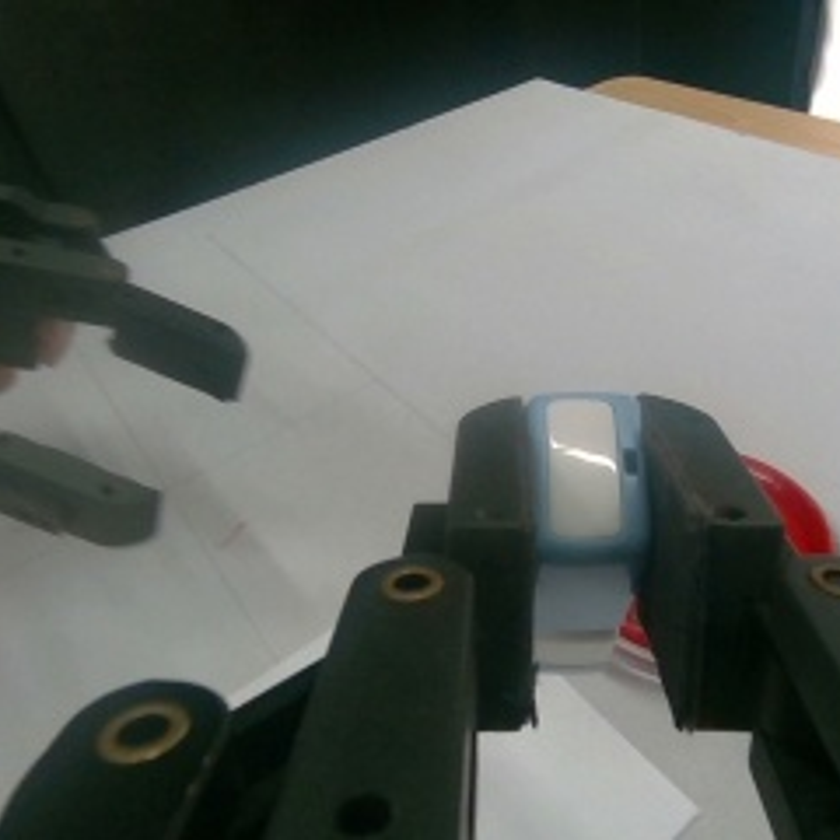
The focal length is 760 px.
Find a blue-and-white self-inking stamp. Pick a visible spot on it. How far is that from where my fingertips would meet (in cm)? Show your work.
Where the fingertips would meet: at (572, 477), depth ≈ 11.2 cm
Blue-and-white self-inking stamp: at (582, 425), depth ≈ 9.6 cm
Ahead = object depth − fingertip depth = 9.6 − 11.2 = -1.6 cm
Right of the fingertips ≈ 0.0 cm
Down from the fingertips ≈ -0.8 cm
Distance = √(ahead² + right² + down²) = √((-1.6)² + 0.0² + (-0.8)²) = 1.8 cm
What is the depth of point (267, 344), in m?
0.349
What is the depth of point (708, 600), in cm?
7.5
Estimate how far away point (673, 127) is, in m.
0.491
